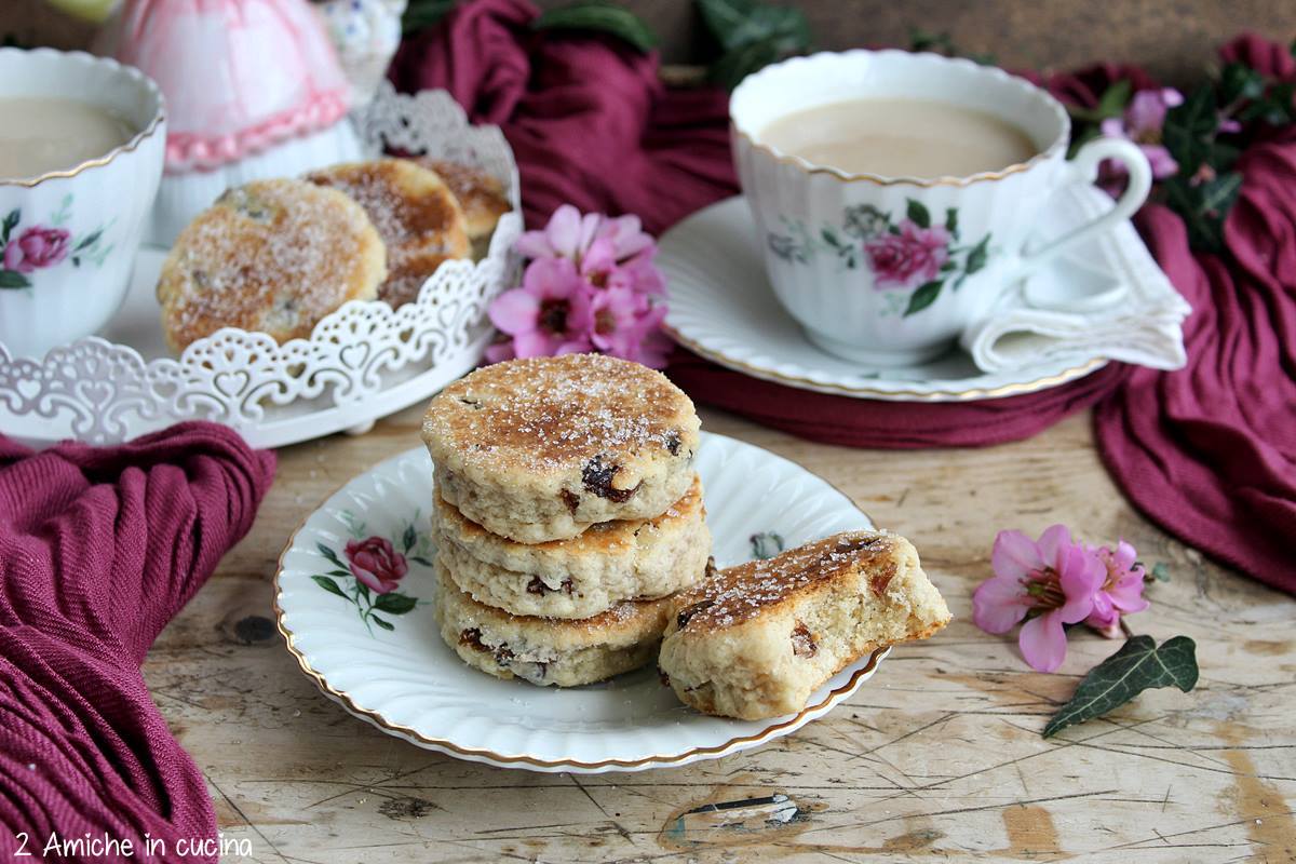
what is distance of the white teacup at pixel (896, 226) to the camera ~56.1 cm
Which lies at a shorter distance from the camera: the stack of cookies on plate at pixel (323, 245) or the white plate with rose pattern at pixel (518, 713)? the white plate with rose pattern
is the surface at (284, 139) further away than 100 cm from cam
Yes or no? no
